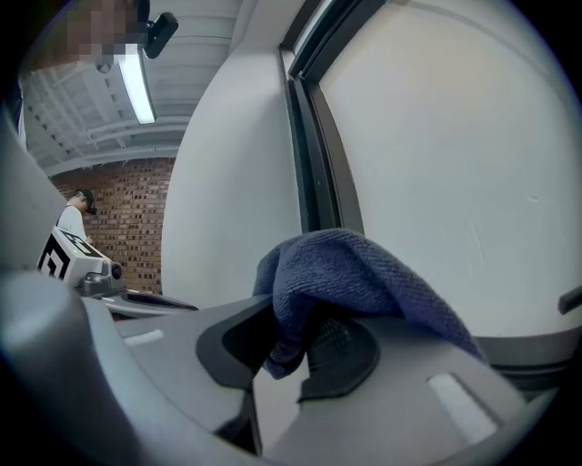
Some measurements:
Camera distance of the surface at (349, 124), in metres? The surface at (349, 124) has a depth from the camera of 0.272 m.
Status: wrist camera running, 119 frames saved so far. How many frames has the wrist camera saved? 119 frames
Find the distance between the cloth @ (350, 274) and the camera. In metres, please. Looking through the camera, the cloth @ (350, 274) is about 0.076 m away.
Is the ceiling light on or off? The ceiling light is on.
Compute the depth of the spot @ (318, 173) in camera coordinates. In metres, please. The spot @ (318, 173) lies at roughly 0.260 m from the camera.
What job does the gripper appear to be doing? It seems to be wiping a smooth white surface with a cloth.
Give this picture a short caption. Gripper with a cloth by a white panel
